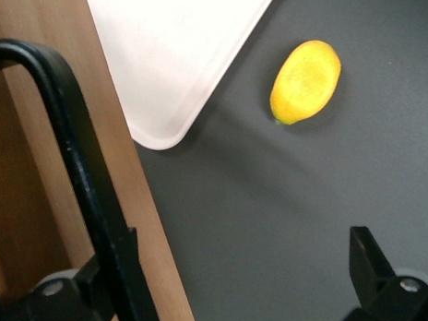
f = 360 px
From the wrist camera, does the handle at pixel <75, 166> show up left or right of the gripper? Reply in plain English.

Compared with the jaws, the handle at pixel <75, 166> is off to the left.

